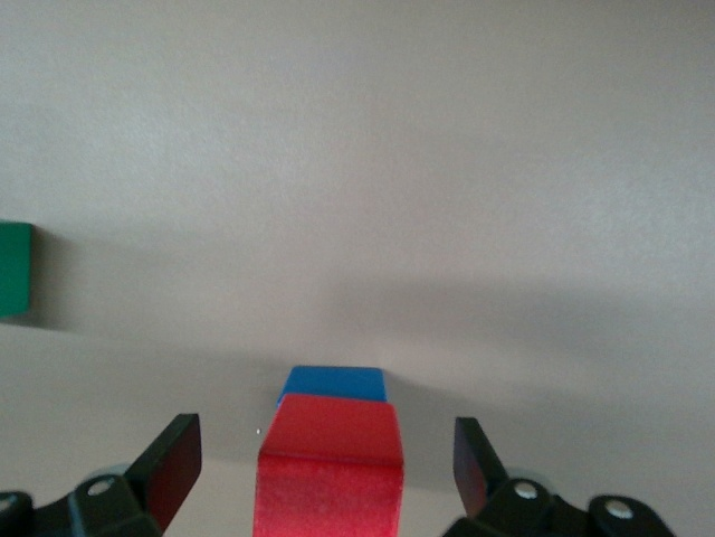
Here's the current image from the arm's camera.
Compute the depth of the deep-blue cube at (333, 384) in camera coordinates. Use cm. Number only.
21.6

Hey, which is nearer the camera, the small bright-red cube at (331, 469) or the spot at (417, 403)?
small bright-red cube at (331, 469)

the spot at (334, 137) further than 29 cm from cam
nope

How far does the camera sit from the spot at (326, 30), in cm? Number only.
21.9

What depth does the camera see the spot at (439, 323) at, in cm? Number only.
23.5

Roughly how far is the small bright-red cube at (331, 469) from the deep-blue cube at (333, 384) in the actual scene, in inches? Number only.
2.8

